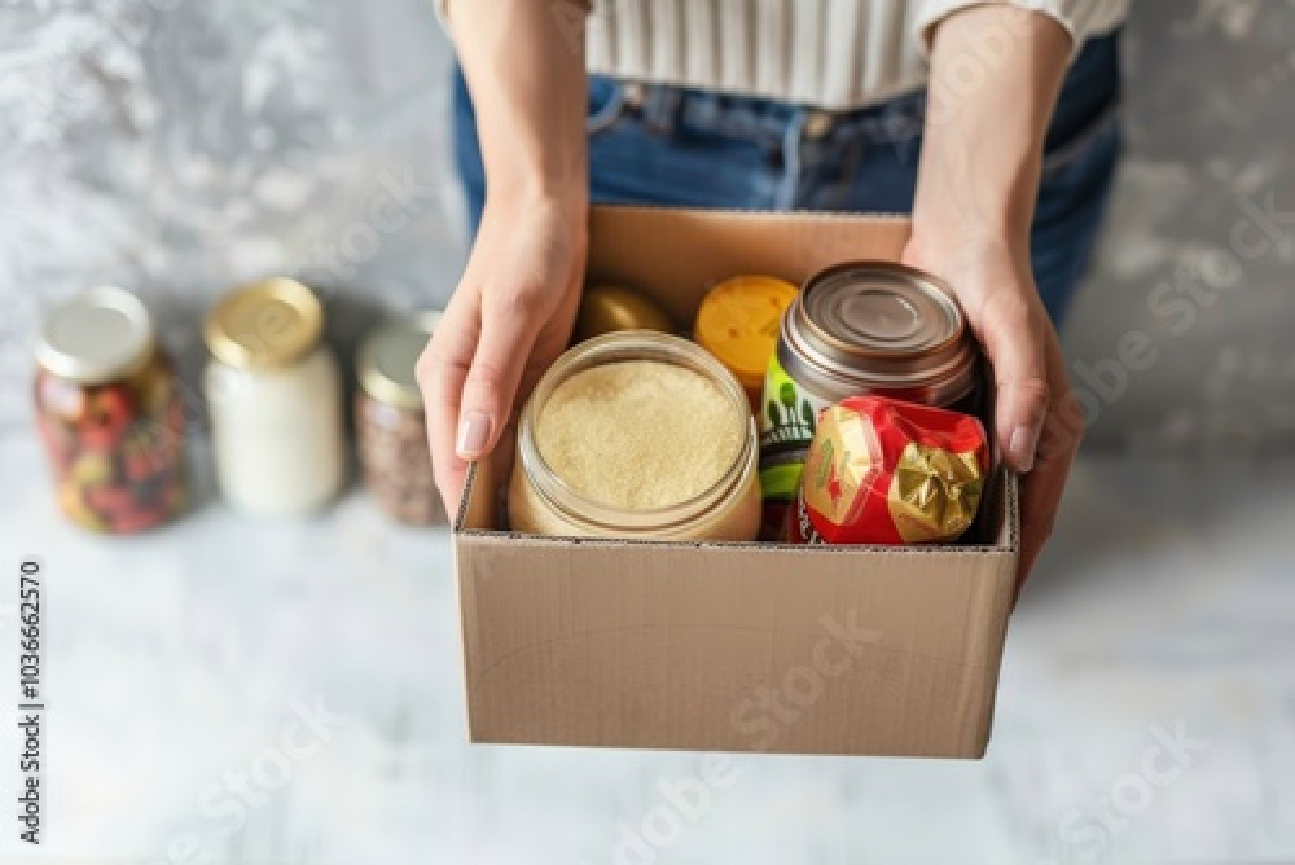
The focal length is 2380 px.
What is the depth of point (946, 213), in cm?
102.8
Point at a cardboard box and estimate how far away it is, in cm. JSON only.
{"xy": [734, 596], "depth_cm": 87.3}
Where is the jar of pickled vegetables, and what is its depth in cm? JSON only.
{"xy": [110, 413], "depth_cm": 146.3}
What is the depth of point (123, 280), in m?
1.553
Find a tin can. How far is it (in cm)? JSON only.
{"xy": [858, 361], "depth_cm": 91.8}
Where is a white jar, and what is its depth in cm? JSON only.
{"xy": [273, 400], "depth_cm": 148.9}
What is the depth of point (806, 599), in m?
0.871
